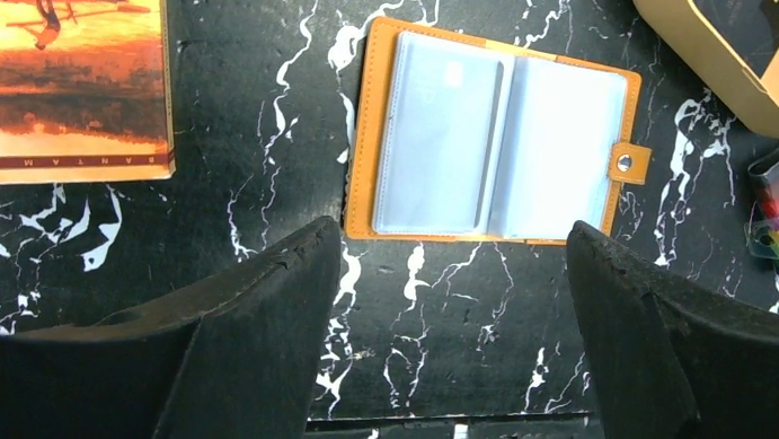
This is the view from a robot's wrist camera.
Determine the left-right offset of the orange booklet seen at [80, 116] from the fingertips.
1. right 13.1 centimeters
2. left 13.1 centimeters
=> 2.
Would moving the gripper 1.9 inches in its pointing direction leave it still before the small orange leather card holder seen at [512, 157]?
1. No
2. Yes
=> 2.
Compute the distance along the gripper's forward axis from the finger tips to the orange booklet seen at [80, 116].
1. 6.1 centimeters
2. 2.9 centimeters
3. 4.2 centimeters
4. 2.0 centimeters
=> 3.
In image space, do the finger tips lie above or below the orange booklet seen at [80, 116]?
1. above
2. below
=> 2.
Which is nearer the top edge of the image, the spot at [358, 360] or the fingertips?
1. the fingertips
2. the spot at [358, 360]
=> 1.
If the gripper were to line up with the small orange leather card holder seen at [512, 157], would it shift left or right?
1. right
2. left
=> 1.
